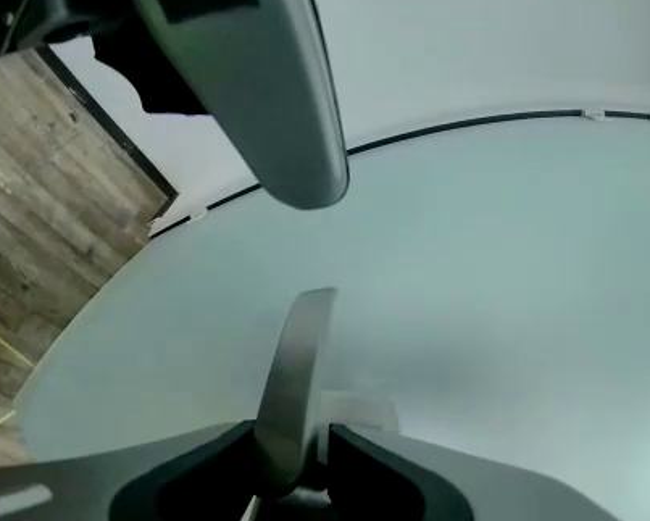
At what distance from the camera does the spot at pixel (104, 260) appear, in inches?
~30.0 inches
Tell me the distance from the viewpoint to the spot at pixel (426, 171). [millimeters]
~504 millimeters
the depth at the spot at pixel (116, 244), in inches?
~32.0 inches
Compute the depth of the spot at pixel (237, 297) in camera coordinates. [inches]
~17.5 inches
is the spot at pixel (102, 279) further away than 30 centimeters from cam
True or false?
True
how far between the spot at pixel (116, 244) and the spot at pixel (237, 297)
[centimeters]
~79.5 centimeters
